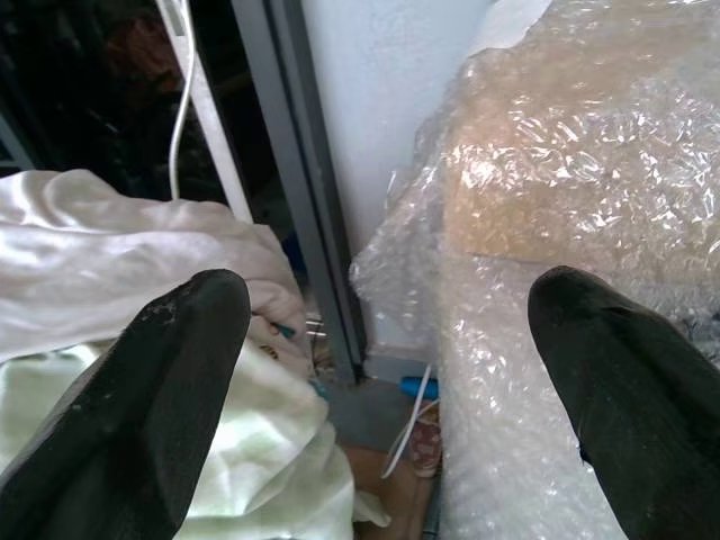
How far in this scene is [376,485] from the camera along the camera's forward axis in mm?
795

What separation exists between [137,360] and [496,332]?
0.474ft

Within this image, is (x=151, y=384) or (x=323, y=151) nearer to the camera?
(x=151, y=384)

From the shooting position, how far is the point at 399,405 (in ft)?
2.894

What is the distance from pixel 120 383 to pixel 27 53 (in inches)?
45.14

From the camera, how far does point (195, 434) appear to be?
0.074m

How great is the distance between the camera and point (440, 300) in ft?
0.638

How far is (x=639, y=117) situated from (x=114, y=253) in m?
0.287

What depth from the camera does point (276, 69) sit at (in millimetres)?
653

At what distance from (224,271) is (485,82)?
112 mm

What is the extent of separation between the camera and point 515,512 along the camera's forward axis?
0.756 feet

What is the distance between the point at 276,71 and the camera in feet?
2.151

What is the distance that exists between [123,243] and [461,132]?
0.237m

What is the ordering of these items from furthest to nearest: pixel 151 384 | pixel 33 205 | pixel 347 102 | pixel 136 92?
pixel 136 92 → pixel 347 102 → pixel 33 205 → pixel 151 384

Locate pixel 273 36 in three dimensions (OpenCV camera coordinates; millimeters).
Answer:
(-125, -324, 637)

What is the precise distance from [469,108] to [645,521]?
0.129m

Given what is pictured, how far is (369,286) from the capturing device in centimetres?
21.8

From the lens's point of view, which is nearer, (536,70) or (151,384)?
(151,384)

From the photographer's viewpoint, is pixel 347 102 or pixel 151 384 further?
pixel 347 102

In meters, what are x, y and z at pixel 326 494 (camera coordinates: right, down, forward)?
(-0.020, 0.123, 0.249)

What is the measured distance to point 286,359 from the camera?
0.924ft

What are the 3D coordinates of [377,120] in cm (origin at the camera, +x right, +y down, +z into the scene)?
(2.2, -23.2, 72.1)

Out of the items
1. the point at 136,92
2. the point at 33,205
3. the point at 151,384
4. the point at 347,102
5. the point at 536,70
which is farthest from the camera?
the point at 136,92
